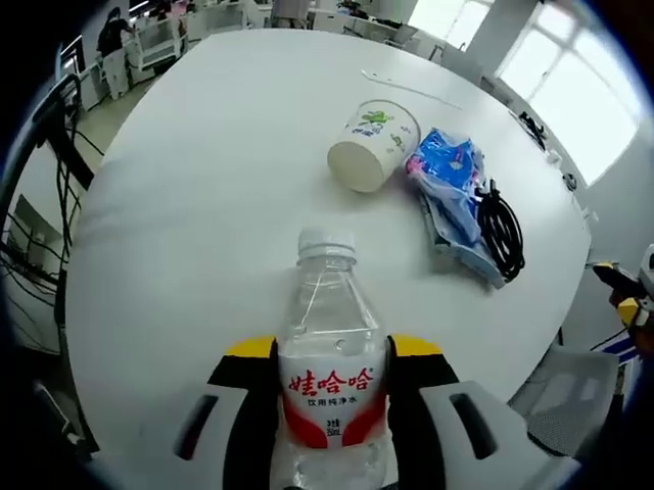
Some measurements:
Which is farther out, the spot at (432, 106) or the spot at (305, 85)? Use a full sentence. For the spot at (432, 106) versus the spot at (305, 85), the deeper object is the spot at (432, 106).
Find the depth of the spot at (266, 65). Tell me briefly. The spot at (266, 65) is at a depth of 295 mm.
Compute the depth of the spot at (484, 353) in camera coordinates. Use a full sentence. The estimated depth of the spot at (484, 353) from the camera is 160 mm.
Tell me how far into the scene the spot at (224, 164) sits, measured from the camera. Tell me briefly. The spot at (224, 164) sits 182 mm from the camera.
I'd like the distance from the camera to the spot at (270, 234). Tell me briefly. The depth of the spot at (270, 234) is 164 mm.
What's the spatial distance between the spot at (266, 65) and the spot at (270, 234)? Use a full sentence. The distance separating the spot at (266, 65) and the spot at (270, 234) is roughly 368 mm.
